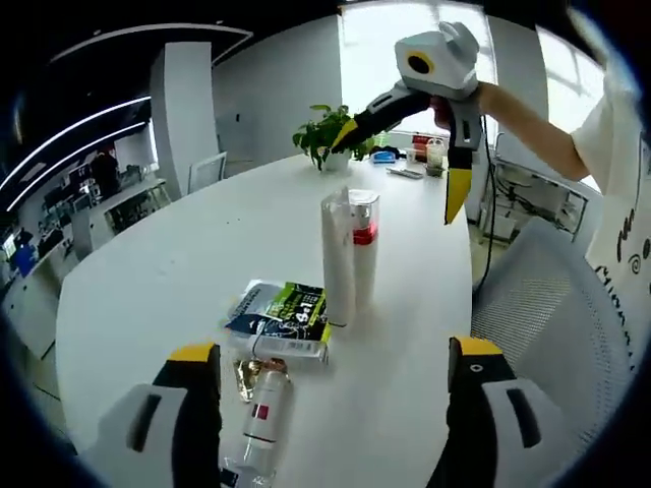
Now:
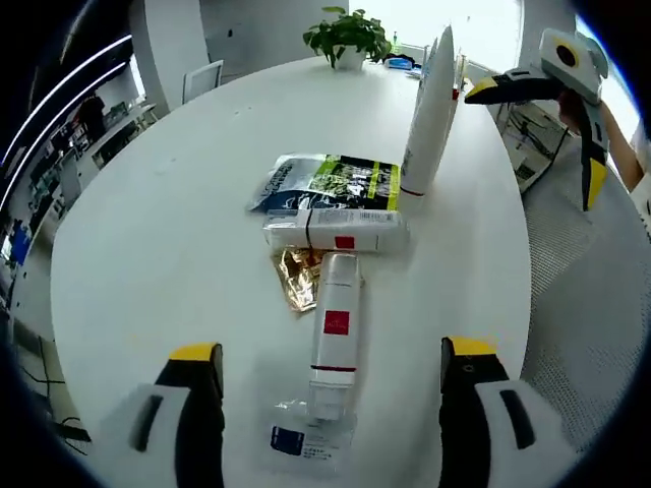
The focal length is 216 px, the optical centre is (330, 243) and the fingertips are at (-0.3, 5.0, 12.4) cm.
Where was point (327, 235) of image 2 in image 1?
[266, 355]
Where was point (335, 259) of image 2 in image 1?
[270, 373]
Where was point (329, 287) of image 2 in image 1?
[259, 390]
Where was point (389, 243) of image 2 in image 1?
[310, 365]
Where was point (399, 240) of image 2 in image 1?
[316, 364]
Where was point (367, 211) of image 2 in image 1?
[294, 341]
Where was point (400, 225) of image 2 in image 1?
[317, 353]
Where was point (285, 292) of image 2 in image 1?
[238, 388]
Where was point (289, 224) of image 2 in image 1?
[243, 343]
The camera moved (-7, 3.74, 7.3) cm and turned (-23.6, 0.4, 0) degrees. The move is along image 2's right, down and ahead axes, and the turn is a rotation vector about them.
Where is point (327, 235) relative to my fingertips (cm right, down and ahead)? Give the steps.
Match in image 1: (266, 355)
Lens distortion: too large to triangulate
Estimated depth ≈ 16.8 cm
Right of the camera = (x − centre x) × depth ÷ focal length = (327 − 330) × 16.8 ÷ 216 = -0.2 cm
Down from the camera = (y − centre y) × depth ÷ focal length = (235 − 243) × 16.8 ÷ 216 = -0.6 cm
From the fingertips = (right, down, depth) − fingertips = (-0.2, -0.6, 16.8) − (-0.3, 5.0, 12.4) = (0.1, -5.6, 4.4) cm
Between the fingers? no
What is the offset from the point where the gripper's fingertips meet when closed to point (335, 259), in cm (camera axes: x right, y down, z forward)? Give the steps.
Match in image 1: (270, 373)
Lens distortion: too large to triangulate
Estimated depth ≈ 15.1 cm
Right of the camera = (x − centre x) × depth ÷ focal length = (335 − 330) × 15.1 ÷ 216 = 0.3 cm
Down from the camera = (y − centre y) × depth ÷ focal length = (259 − 243) × 15.1 ÷ 216 = 1.1 cm
From the fingertips = (right, down, depth) − fingertips = (0.3, 1.1, 15.1) − (-0.3, 5.0, 12.4) = (0.6, -3.9, 2.7) cm
Between the fingers? no
